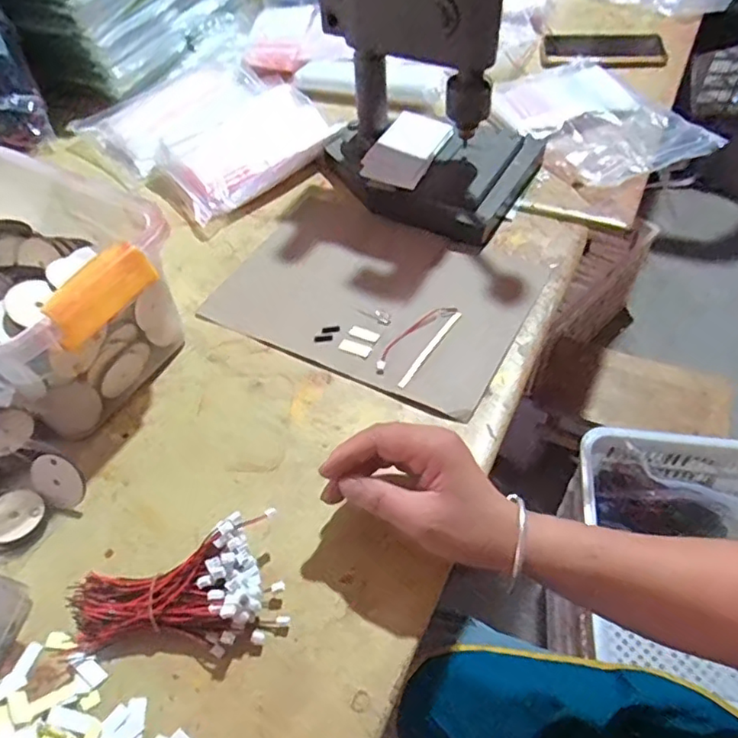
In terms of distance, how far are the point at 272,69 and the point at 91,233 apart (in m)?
0.44

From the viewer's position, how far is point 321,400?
1.679 ft

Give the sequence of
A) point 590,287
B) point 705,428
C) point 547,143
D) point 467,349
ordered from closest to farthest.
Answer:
point 467,349 < point 547,143 < point 705,428 < point 590,287

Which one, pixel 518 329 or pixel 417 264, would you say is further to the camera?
pixel 417 264

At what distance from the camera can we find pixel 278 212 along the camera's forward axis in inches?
27.09

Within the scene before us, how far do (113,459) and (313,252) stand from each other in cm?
28.6

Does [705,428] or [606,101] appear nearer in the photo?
[606,101]

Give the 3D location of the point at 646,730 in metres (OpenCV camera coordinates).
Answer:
(0.229, 0.298, 0.465)

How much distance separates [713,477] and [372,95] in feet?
2.78

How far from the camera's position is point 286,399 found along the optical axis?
0.51 m

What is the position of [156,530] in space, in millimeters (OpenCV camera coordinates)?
(-157, 121, 436)

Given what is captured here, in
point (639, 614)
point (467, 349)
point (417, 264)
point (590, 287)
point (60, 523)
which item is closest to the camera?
point (639, 614)

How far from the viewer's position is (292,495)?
451 millimetres

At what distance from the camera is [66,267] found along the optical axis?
467 millimetres

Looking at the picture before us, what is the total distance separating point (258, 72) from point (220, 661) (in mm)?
767

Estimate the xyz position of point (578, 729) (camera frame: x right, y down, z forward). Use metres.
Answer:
(0.176, 0.303, 0.476)

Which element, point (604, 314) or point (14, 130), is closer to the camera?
point (14, 130)

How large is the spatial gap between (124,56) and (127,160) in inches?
6.72

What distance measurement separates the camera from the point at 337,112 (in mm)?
800

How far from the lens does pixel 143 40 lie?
2.802 ft

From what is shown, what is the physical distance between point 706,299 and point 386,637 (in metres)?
1.54

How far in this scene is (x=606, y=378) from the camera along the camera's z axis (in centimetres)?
113.3

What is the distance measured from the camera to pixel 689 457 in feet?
3.30
